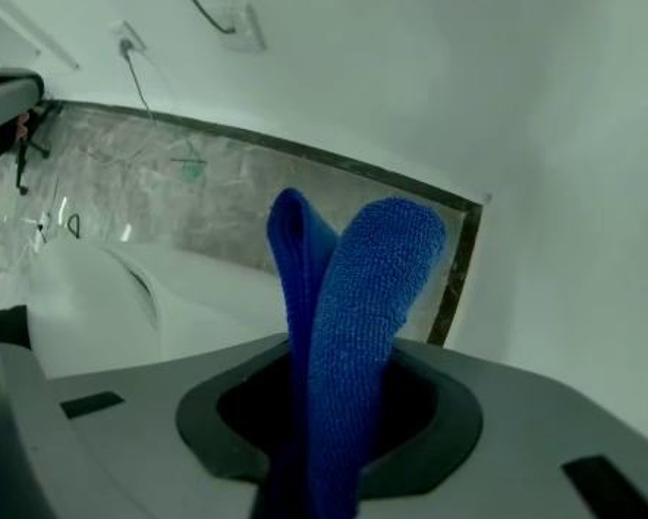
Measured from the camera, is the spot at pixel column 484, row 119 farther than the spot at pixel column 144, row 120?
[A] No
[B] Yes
A
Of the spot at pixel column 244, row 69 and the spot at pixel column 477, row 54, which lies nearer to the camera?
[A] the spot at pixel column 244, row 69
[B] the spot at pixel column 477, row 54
B
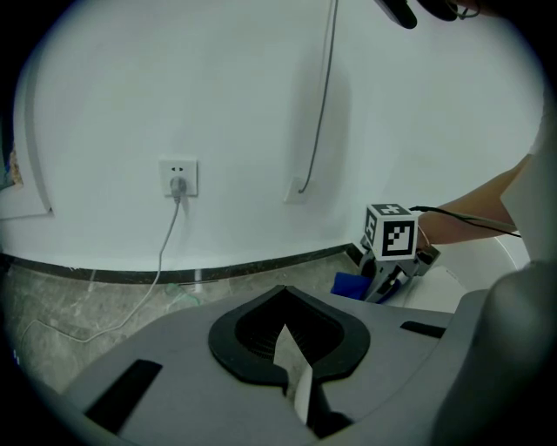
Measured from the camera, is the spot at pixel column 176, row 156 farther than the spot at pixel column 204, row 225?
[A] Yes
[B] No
B
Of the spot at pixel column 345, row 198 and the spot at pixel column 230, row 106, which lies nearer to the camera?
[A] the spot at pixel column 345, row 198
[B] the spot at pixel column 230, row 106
B
